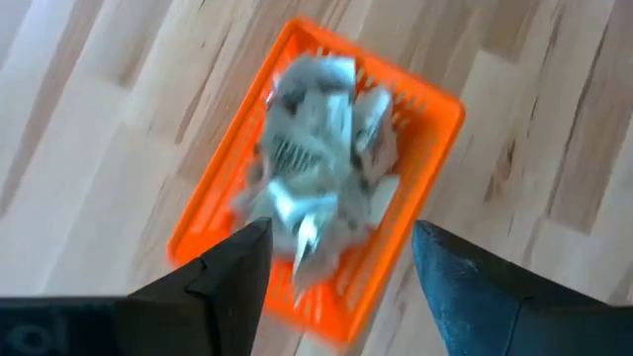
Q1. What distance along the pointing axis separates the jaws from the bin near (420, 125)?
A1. 11.4 cm.

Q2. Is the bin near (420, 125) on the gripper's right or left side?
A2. Right.

